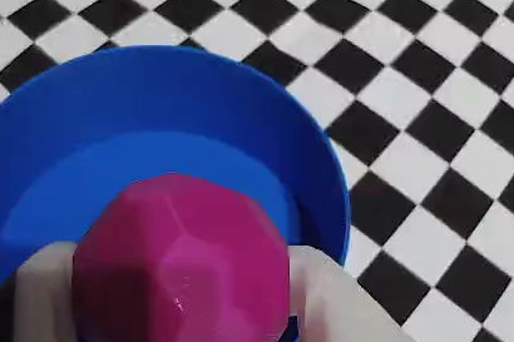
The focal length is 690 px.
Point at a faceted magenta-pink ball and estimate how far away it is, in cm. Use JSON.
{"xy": [181, 267], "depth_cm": 10.3}
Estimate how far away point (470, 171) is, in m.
0.22
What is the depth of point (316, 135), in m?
0.17
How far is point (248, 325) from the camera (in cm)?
10.8
